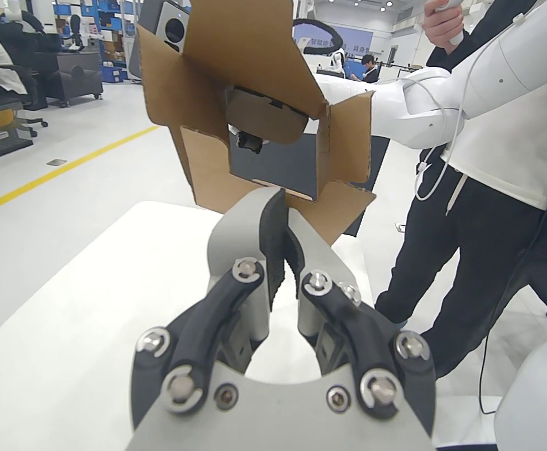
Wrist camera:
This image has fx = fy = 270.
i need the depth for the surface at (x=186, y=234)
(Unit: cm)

Approximately 62.5 cm.

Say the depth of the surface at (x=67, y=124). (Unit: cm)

300.0 cm or so.

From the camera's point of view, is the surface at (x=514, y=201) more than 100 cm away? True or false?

false

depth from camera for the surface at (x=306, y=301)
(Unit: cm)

About 8.5 cm from the camera.

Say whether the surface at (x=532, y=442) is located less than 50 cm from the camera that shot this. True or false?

true

